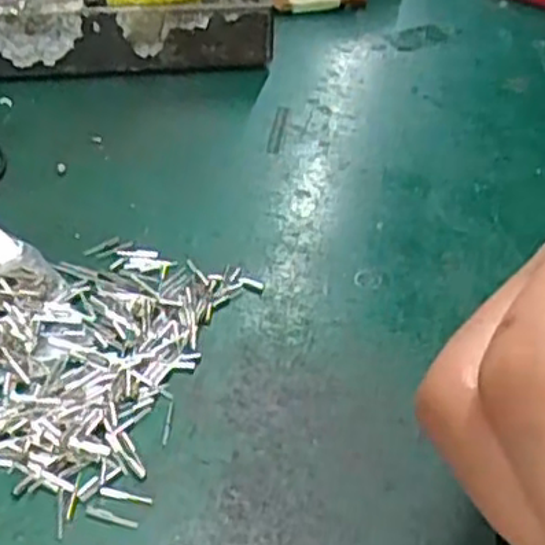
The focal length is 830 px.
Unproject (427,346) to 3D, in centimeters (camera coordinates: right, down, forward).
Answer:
(4.3, 2.1, 23.7)

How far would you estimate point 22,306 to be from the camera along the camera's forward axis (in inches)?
8.73

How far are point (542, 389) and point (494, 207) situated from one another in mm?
182

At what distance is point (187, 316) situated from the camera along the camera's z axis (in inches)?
9.06

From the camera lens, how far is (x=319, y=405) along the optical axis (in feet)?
0.714

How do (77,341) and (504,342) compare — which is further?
(77,341)

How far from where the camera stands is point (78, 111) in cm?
29.8

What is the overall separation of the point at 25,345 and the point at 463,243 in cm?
14.0

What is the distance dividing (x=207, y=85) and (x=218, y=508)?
181 mm

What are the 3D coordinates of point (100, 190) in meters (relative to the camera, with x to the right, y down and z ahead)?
(-0.056, -0.027, 0.268)

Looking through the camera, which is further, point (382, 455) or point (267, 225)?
point (267, 225)

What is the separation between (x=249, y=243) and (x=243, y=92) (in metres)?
0.091

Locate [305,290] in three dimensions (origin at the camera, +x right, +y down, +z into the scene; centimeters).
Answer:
(0.9, 0.5, 24.6)

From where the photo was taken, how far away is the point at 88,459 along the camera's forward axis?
0.638ft

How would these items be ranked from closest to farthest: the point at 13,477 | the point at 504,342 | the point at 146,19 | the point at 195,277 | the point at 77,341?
the point at 504,342 < the point at 13,477 < the point at 77,341 < the point at 195,277 < the point at 146,19

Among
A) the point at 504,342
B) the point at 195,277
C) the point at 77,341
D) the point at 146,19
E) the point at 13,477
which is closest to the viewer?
the point at 504,342

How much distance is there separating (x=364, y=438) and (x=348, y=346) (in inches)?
1.18

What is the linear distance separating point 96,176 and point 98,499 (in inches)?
4.73

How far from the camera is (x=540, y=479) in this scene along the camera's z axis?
4.44 inches

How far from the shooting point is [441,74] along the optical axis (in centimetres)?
34.6

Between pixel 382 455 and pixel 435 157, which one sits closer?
pixel 382 455

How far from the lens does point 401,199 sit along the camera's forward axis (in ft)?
0.927

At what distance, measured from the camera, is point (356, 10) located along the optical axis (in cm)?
37.6
